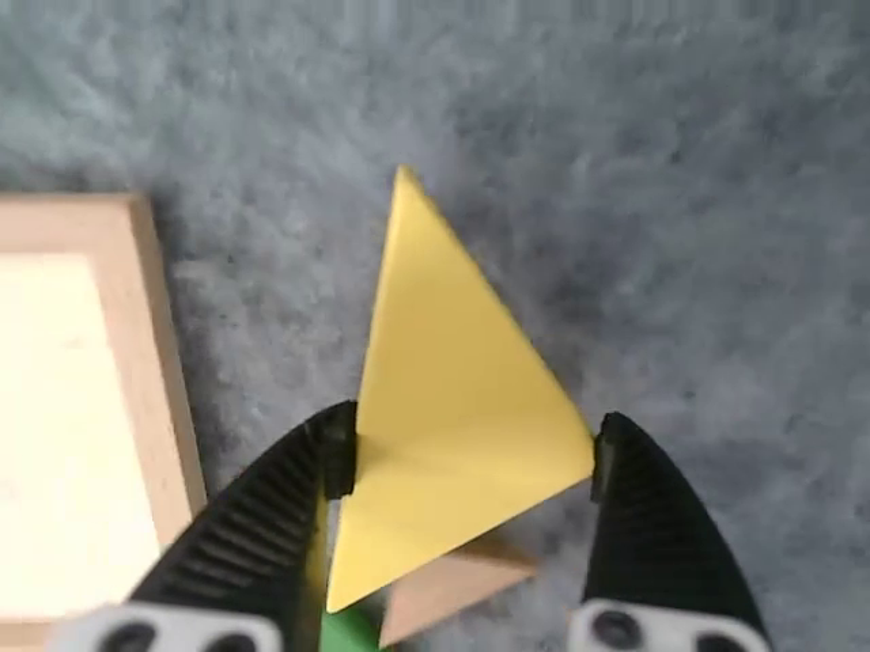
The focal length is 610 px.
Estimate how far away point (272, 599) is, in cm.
7.9
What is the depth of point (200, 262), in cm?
12.4
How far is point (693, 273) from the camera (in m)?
0.123
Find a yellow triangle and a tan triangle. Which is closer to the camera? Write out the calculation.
Yellow triangle: pixel (472, 435), depth: about 11.6 cm
Tan triangle: pixel (484, 567), depth: about 14.4 cm
Compare the depths: 11.6 < 14.4
Answer: yellow triangle
